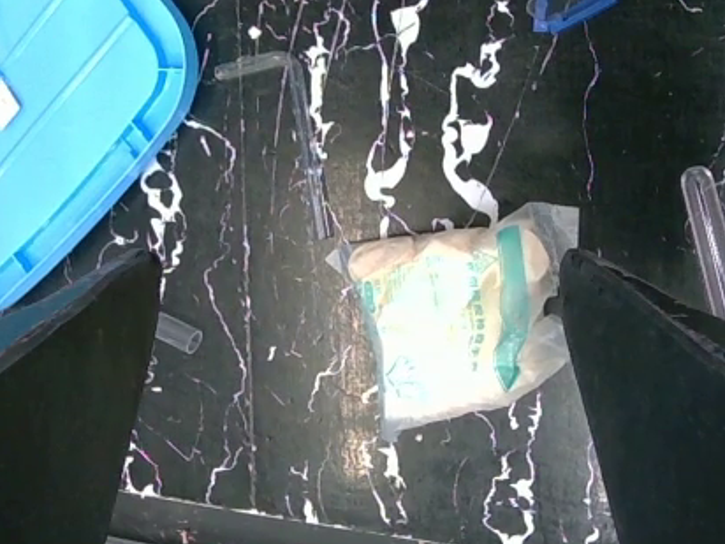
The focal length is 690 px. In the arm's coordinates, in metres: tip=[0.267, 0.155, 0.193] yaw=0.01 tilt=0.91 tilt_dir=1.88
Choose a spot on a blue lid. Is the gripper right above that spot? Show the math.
Blue lid: at (0, 62)
Going straight down, the gripper lands at: (495, 223)
Error right in the picture ~ -0.283 m
Error up in the picture ~ 0.088 m
Picture right, in the arm's axes = (cos(yaw), sin(yaw)) = (cos(0.01), sin(0.01)) = (1.000, 0.010)
Picture up, in the arm's axes = (-sin(yaw), cos(yaw)) = (-0.010, 1.000)
Move = error right * picture right + error up * picture up = -0.283 * (1.000, 0.010) + 0.088 * (-0.010, 1.000) = (-0.284, 0.085) m
Goal = tip + move = (0.267, 0.155) + (-0.284, 0.085) = (-0.017, 0.240) m
Length of the move = sqrt((-0.284)**2 + 0.085**2) = 0.296 m
Lined up (within 0.02 m)? 0.296 >= 0.02, so no
